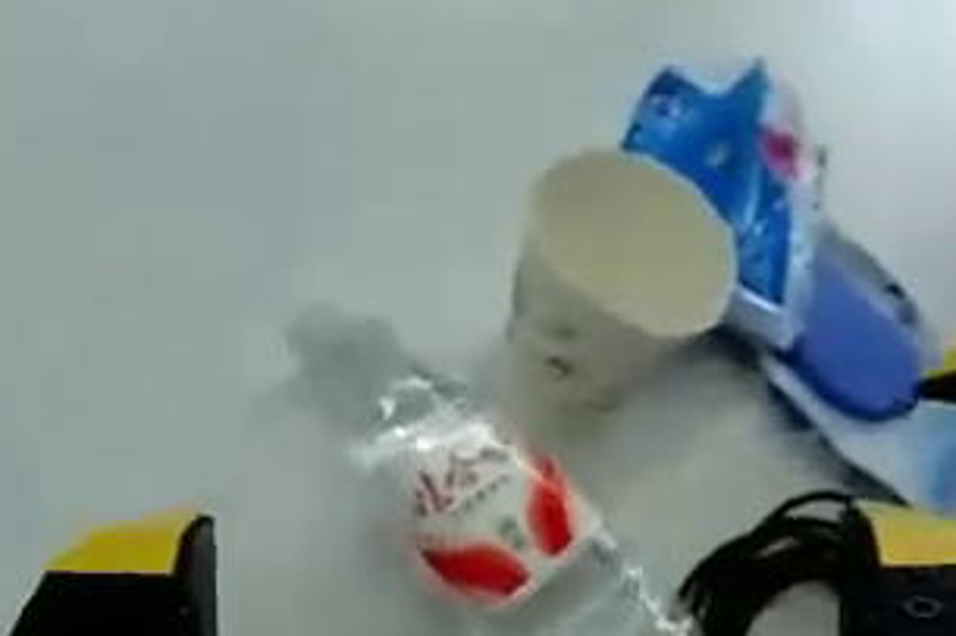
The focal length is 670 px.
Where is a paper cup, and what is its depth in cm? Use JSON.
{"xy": [625, 258], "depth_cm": 20.6}
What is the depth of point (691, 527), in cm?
23.5
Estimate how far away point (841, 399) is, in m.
0.27
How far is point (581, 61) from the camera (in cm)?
40.0
